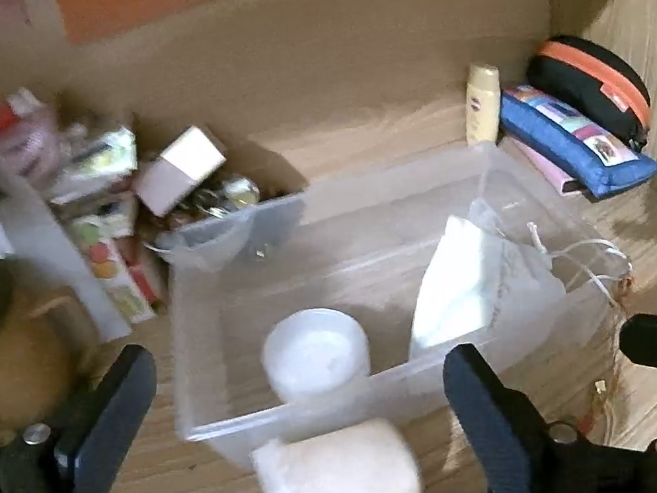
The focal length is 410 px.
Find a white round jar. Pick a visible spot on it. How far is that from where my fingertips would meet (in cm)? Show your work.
Where the fingertips would meet: pixel (299, 345), depth ≈ 13.1 cm
White round jar: pixel (316, 362), depth ≈ 23.4 cm
Forward = object depth − fingertip depth = 23.4 − 13.1 = 10.3 cm
Right of the fingertips ≈ 1.0 cm
Down from the fingertips ≈ 3.8 cm
Distance = √(forward² + right² + down²) = √(10.3² + 1.0² + 3.8²) = 11.0 cm
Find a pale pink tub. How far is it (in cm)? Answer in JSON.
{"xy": [341, 481], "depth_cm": 15.3}
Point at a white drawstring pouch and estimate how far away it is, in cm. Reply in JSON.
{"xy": [466, 289], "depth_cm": 21.8}
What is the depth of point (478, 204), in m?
0.334
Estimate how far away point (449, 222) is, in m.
0.227
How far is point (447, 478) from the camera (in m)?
0.192
